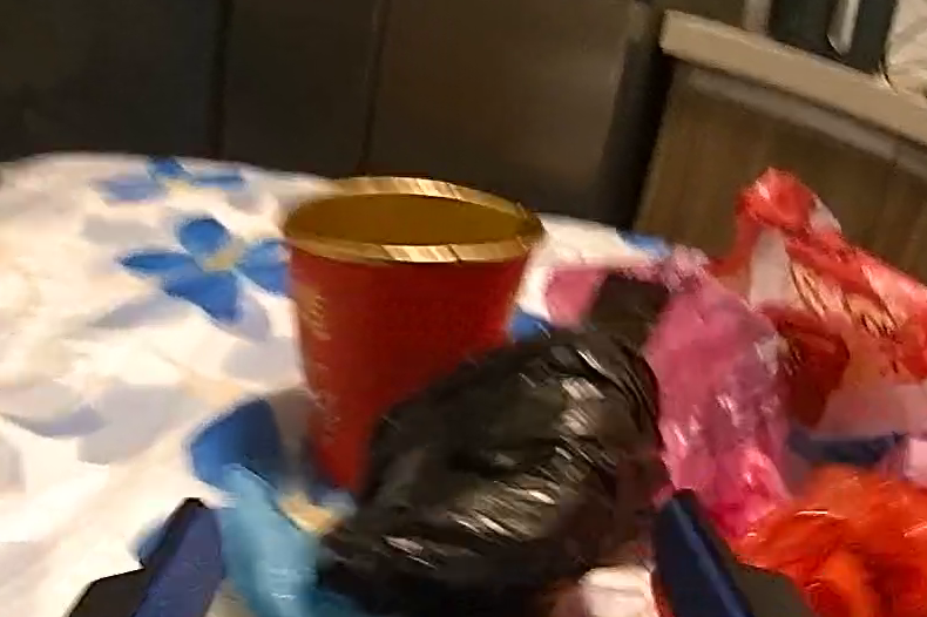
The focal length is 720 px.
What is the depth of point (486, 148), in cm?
91.5
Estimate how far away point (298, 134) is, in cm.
109.1
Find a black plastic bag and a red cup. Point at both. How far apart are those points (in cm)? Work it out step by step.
Black plastic bag: at (515, 477), depth ~ 12.9 cm
Red cup: at (404, 271), depth ~ 17.6 cm
Gap across the image ~ 4.7 cm
Depth gap = 17.6 - 12.9 = 4.7 cm
Straight-line distance = sqrt(gap across the image**2 + depth gap**2) = sqrt(4.7**2 + 4.7**2) = 6.6 cm
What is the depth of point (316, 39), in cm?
100.7
